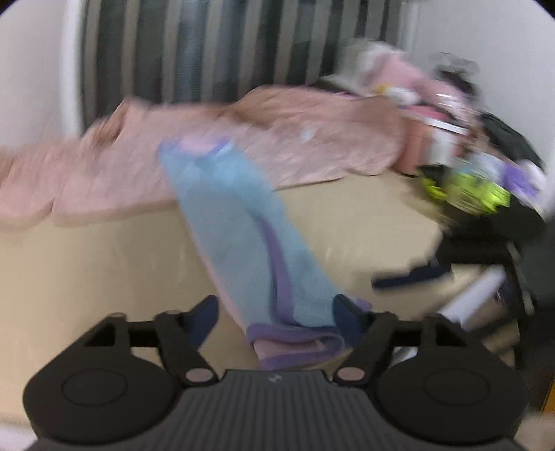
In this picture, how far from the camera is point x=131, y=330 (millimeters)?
85 millimeters
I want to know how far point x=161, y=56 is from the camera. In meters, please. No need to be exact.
0.65 meters
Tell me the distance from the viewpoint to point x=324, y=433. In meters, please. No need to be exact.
0.04 meters
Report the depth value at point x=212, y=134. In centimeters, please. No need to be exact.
61 centimeters
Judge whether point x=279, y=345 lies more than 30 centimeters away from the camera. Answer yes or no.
no
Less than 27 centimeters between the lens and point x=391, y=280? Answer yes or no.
yes
